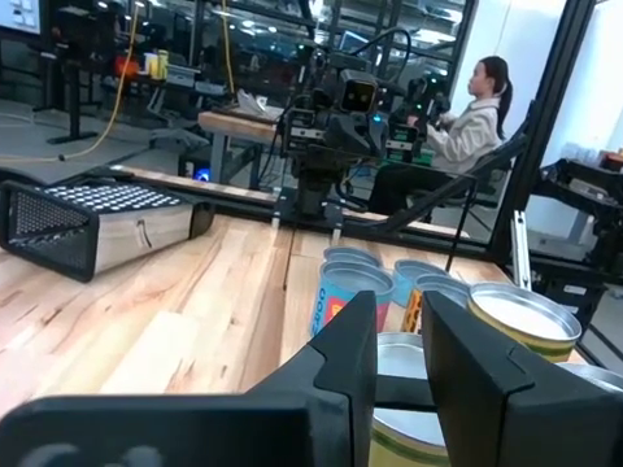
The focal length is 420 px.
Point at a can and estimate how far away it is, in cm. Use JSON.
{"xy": [528, 317], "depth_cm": 24.8}
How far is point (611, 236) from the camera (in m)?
0.88
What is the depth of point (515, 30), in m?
3.51
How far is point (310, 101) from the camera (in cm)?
56.4
